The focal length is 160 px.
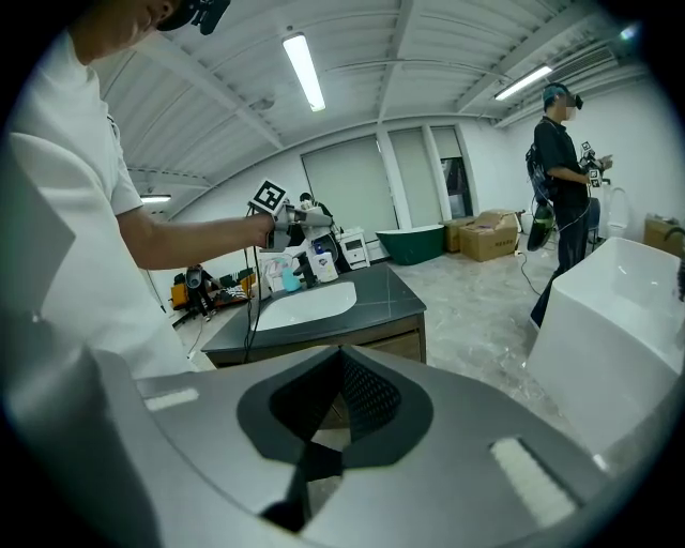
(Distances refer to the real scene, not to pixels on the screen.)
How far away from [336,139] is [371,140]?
2.350ft

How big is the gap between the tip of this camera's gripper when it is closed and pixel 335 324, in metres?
0.369

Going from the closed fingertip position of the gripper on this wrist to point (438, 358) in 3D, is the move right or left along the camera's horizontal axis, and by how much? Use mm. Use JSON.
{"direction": "right", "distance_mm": 671}

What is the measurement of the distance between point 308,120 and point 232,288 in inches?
137.42

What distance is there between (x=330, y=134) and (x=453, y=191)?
291.0 centimetres

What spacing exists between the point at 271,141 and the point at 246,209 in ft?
4.992

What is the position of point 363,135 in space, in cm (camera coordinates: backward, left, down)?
(-267.3, -39.0, -266.9)

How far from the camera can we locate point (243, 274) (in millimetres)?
3331

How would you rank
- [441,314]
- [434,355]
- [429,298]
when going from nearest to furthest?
1. [434,355]
2. [441,314]
3. [429,298]

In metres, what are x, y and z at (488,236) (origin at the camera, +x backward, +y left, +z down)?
(-1.835, -2.070, -0.476)

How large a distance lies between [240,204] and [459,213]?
4956 mm

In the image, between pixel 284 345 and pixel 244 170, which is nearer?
pixel 284 345

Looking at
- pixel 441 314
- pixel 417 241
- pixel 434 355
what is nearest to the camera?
pixel 434 355

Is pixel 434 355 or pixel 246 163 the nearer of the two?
pixel 434 355

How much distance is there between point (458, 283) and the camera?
67.66 inches

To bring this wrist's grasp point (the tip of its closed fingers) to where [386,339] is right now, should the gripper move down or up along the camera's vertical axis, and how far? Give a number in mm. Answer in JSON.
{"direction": "down", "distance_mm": 156}

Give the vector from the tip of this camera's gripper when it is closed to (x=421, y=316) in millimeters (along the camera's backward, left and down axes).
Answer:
(-308, -221, 77)

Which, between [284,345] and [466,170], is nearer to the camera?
[284,345]

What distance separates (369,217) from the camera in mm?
3195

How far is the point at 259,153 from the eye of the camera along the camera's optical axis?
257.6cm

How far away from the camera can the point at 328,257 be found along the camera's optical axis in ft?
2.554

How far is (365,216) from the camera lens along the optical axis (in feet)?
10.477

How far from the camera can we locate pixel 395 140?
2.691 meters

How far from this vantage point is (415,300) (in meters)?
0.449

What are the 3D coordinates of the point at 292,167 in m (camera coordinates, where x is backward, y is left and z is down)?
(-2.897, 1.037, -2.071)

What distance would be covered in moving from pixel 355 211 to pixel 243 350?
3133 mm

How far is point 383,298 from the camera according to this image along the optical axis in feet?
1.703
